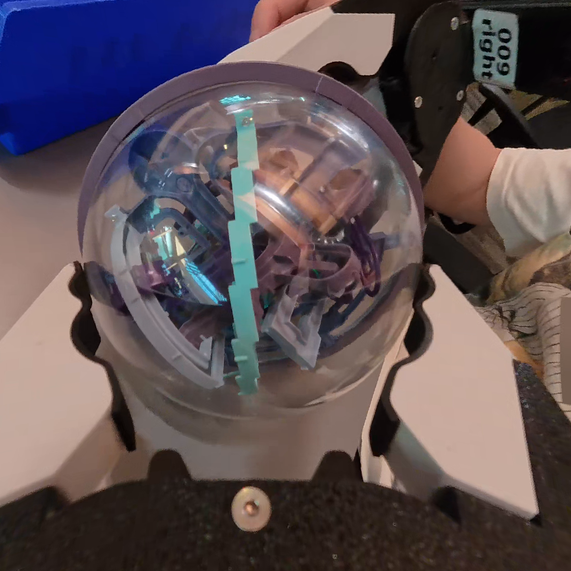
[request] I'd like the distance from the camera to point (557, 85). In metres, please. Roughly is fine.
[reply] The depth is 0.17 metres.
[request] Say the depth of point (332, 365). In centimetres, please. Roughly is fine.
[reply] Roughly 12 centimetres from the viewpoint.
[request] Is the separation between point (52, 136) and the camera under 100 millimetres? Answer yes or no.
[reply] no
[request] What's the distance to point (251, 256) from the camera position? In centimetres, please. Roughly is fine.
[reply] It's roughly 10 centimetres from the lens.
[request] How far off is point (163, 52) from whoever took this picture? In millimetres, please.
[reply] 229 millimetres.
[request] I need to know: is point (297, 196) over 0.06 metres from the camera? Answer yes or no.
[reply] yes
